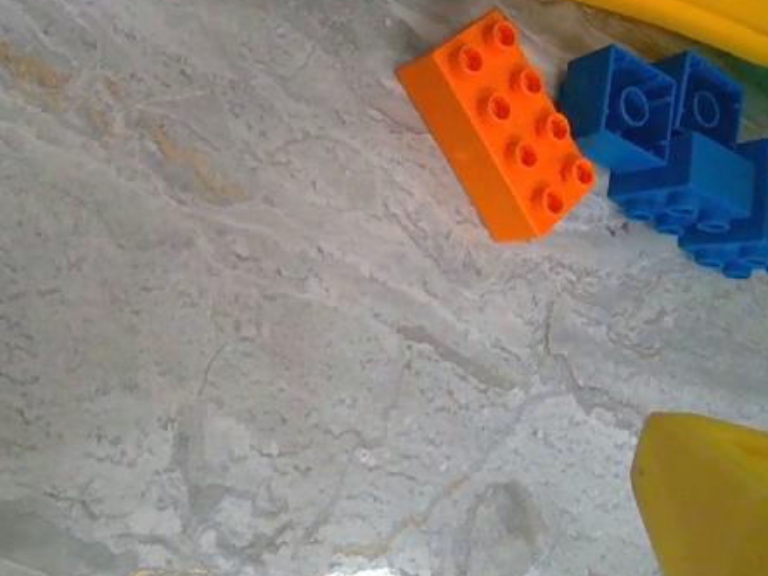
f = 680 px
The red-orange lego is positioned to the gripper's right.
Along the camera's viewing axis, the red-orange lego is 0.195m out.
